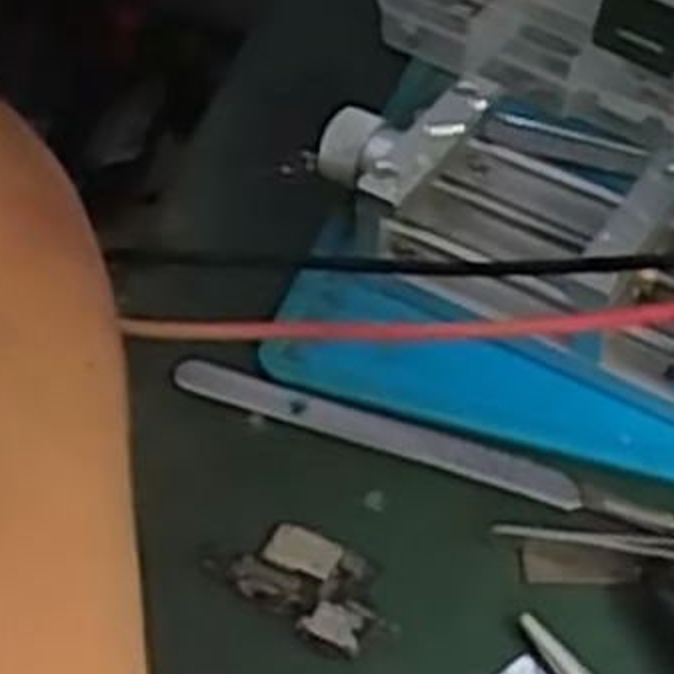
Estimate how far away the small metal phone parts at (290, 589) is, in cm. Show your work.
Opposite edges: (208, 557), (358, 655)
Actual span ≈ 3.7 cm
Span in pixels = √((358 − 208)² + (655 − 557)²) = 179 px
Focal length ≈ 1410 px
Depth = focal length × actual span ÷ span in pixels = 1410 × 3.7 ÷ 179 = 29.1 cm
